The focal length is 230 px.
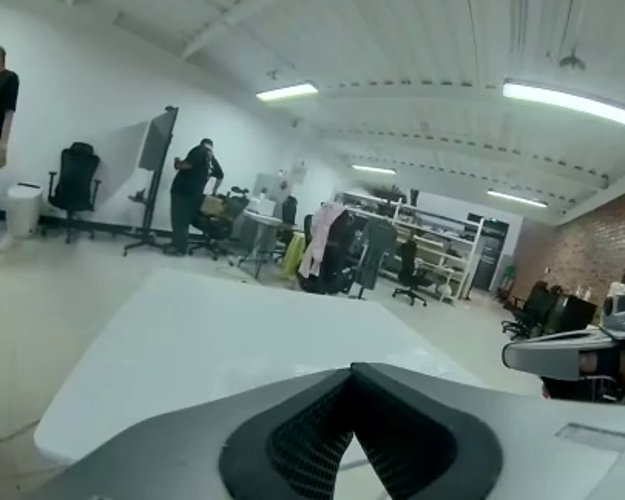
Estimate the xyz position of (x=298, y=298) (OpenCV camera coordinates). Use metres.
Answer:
(-0.046, 0.158, 0.752)

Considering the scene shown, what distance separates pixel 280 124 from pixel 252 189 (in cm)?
139.2

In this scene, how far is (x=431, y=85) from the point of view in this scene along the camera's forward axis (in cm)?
210.4

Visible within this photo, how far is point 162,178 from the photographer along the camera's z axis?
3157 mm

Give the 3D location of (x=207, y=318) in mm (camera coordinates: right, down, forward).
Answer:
(-231, 149, 487)

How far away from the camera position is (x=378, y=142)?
4.038 m

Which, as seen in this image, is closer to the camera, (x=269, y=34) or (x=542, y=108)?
(x=542, y=108)

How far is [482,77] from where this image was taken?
5.331 feet

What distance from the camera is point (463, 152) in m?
3.097

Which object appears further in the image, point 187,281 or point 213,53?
point 213,53

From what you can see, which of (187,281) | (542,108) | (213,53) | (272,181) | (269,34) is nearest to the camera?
(187,281)

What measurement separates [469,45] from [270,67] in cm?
258.2

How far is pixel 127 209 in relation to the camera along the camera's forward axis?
291.8cm

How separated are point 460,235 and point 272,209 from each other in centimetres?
374.4

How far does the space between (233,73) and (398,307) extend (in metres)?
4.566

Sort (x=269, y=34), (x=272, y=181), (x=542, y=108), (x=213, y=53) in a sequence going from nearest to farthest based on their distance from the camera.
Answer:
(x=542, y=108)
(x=269, y=34)
(x=213, y=53)
(x=272, y=181)

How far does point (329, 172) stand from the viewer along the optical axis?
552.0cm

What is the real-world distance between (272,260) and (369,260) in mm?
1839

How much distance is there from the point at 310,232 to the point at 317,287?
0.493m

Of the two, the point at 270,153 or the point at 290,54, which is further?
the point at 270,153

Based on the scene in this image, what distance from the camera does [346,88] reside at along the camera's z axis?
9.222 ft

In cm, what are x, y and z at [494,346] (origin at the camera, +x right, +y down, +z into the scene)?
(243.3, 134.6, 248.3)

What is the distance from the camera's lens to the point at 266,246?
4150 mm
